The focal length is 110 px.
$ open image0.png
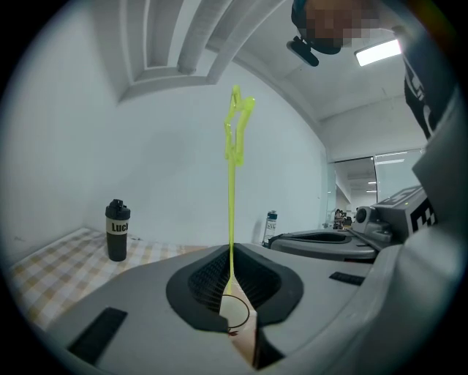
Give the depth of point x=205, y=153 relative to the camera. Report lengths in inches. 24.3 inches.
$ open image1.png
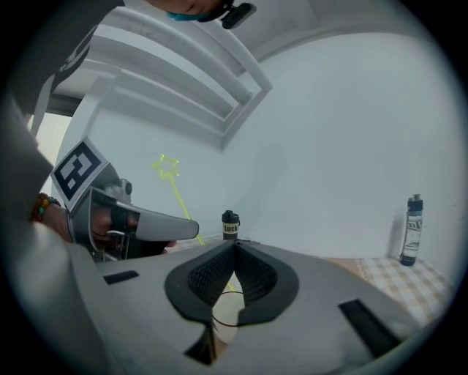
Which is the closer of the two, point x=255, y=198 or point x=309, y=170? Point x=309, y=170.
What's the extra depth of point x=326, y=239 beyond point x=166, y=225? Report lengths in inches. 11.1 inches.
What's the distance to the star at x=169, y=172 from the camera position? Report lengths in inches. 24.3 inches.
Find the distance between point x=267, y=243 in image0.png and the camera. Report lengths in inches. 27.6 inches.
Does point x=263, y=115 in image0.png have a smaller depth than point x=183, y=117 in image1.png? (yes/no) No.
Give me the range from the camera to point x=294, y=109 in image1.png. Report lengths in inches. 21.6 inches.
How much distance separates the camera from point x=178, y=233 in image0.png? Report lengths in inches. 20.6 inches.
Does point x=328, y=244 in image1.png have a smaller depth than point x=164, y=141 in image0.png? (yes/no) Yes.
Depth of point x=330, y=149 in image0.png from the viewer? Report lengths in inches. 82.1 inches.
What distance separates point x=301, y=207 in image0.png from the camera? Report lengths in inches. 44.9 inches.
